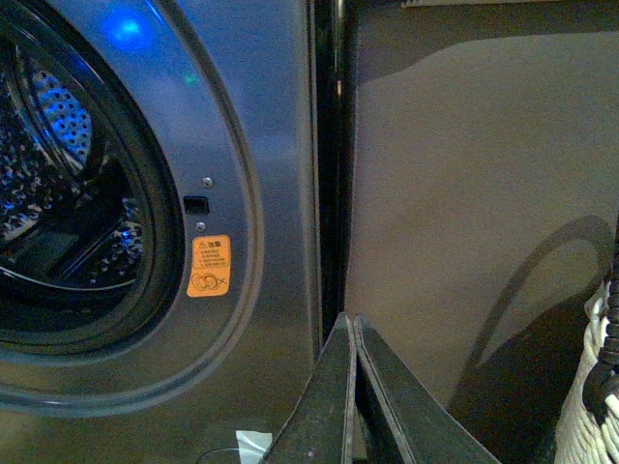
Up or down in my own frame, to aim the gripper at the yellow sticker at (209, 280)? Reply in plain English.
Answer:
To aim directly at the yellow sticker at (209, 280), the end effector must shift, in its own frame, down.
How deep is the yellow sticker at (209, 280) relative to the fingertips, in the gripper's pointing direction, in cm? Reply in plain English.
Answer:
Counting only the direction the gripper points, the yellow sticker at (209, 280) is ahead of the jaw tips by 19 cm.
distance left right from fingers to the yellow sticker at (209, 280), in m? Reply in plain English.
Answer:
Relative to the jaws, the side-to-side position of the yellow sticker at (209, 280) is 0.09 m to the left.
